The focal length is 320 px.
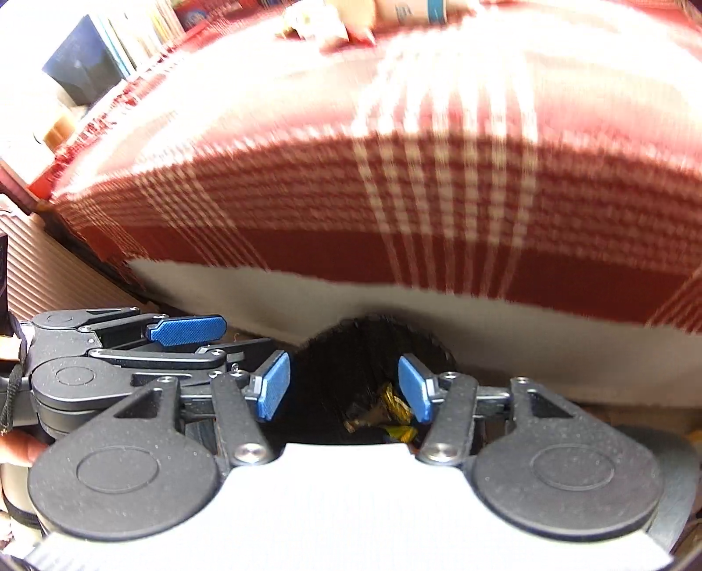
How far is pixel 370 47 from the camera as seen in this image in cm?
19.7

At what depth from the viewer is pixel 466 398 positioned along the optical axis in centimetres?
7.8

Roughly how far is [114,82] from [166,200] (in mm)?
509

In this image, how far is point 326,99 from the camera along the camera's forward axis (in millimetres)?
167

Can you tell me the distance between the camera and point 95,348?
119 mm

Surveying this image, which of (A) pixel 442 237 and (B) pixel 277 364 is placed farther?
(A) pixel 442 237

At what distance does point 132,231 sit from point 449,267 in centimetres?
34.8

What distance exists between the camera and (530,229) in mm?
149

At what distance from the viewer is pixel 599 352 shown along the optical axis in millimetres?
323

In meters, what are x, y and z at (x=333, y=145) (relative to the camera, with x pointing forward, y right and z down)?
(0.155, -0.007, -0.067)

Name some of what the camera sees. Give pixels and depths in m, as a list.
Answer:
- dark bin (351, 352): 0.431 m

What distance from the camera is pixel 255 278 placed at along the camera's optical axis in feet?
1.634

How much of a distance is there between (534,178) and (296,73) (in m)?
0.181

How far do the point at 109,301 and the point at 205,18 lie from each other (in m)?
0.761

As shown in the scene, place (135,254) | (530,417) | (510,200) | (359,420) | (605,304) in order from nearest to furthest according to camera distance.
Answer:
1. (530,417)
2. (510,200)
3. (605,304)
4. (135,254)
5. (359,420)

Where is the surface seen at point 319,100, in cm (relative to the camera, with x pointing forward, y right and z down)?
(16.9, -1.6, -10.4)

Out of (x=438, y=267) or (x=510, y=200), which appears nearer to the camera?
(x=510, y=200)

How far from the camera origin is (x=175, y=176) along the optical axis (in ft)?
0.696
